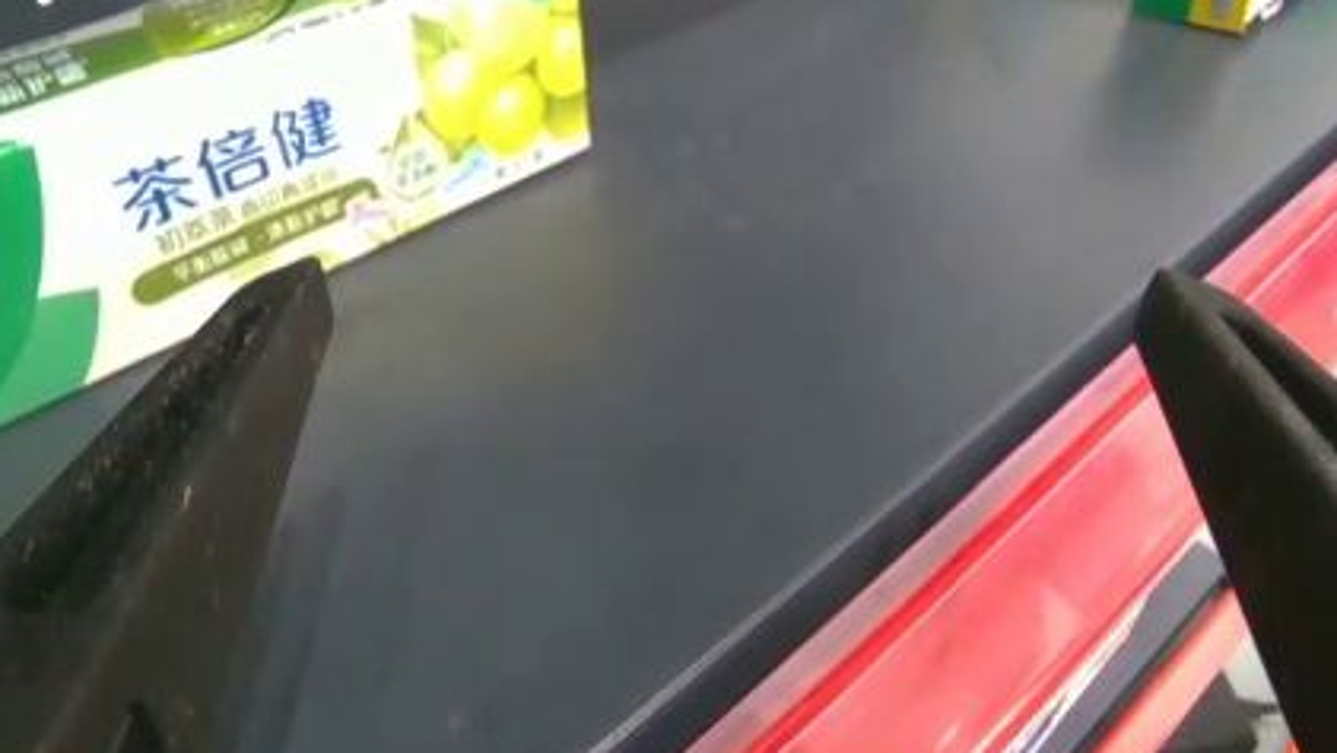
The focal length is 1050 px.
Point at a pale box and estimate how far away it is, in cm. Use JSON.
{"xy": [112, 189], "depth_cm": 19.3}
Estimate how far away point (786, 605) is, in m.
0.166
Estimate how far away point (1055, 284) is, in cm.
22.0
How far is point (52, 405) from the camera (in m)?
0.205
